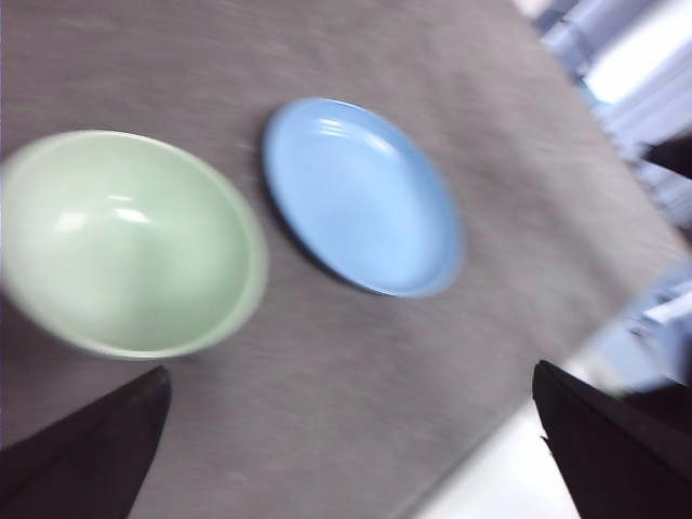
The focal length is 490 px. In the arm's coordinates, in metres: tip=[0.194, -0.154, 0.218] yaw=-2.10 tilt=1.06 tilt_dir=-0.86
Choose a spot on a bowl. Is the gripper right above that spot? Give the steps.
Bowl: at (124, 243)
Spot straight below the gripper: (172, 502)
Gap right in the image ≈ -0.062 m
Gap up in the image ≈ 0.143 m
Image right, in the arm's axes = (cos(yaw), sin(yaw)) = (cos(-2.10), sin(-2.10)) = (-0.505, -0.863)
Image up, in the arm's axes = (-sin(yaw), cos(yaw)) = (0.863, -0.505)
Move = gap right · image right + gap up · image up = -0.062 · (-0.505, -0.863) + 0.143 · (0.863, -0.505) = (0.155, -0.019) m
Goal = tip + move = (0.194, -0.154) + (0.155, -0.019) = (0.349, -0.173) m
Distance to move = √(0.155² + (-0.019)²) = 0.156 m
Lined up (within 0.02 m)? 0.156 ≥ 0.02, so no
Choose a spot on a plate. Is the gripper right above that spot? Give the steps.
Plate: at (362, 195)
Spot straight below the gripper: (172, 502)
Gap right in the image ≈ 0.118 m
Gap up in the image ≈ 0.267 m
Image right, in the arm's axes = (cos(yaw), sin(yaw)) = (cos(-2.10), sin(-2.10)) = (-0.505, -0.863)
Image up, in the arm's axes = (-sin(yaw), cos(yaw)) = (0.863, -0.505)
Move = gap right · image right + gap up · image up = 0.118 · (-0.505, -0.863) + 0.267 · (0.863, -0.505) = (0.171, -0.237) m
Goal = tip + move = (0.194, -0.154) + (0.171, -0.237) = (0.365, -0.391) m
Distance to move = √(0.171² + (-0.237)²) = 0.292 m
Lined up (within 0.02 m)? 0.292 ≥ 0.02, so no
